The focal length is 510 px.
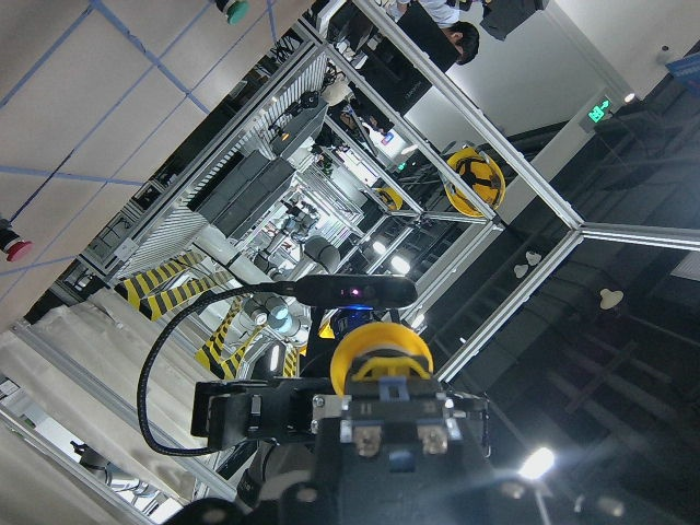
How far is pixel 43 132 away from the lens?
2.223ft

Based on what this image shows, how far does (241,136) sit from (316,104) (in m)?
0.613

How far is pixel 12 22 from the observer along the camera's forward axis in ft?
1.552

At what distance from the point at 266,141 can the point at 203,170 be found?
52.9 cm

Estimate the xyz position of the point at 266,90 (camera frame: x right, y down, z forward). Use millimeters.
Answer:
(-315, -635, 1846)

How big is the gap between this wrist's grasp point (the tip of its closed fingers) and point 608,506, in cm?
11.1

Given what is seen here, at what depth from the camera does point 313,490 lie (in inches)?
4.33

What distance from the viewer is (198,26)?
0.819m

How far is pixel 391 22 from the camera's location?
4.068ft

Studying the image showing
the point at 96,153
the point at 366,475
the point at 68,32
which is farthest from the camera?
the point at 96,153

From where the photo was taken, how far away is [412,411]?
0.139 m

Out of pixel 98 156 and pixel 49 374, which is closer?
pixel 98 156

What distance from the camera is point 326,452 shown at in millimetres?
129

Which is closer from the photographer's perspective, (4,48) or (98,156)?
(4,48)

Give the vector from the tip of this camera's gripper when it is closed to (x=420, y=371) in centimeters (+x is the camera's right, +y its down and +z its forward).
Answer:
(0.9, -2.4, 0.1)

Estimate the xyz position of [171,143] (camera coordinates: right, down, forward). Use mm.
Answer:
(-430, -286, 1200)

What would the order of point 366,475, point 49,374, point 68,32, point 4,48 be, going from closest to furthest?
point 366,475, point 4,48, point 68,32, point 49,374

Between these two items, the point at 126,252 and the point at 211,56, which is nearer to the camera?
the point at 211,56

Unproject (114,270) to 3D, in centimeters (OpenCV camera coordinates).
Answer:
(-86.1, 2.2, 183.2)

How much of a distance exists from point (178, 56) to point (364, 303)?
69.5 cm

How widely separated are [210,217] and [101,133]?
1309 millimetres

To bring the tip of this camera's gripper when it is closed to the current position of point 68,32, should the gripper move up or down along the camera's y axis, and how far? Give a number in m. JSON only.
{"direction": "up", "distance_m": 0.312}

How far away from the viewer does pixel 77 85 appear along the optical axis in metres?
0.657

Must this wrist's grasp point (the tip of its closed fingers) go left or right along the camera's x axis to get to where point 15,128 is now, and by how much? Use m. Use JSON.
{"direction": "left", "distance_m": 0.423}

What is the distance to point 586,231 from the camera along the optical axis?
125.5 centimetres

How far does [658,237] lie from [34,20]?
3.598 feet

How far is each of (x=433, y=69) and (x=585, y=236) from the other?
566 mm
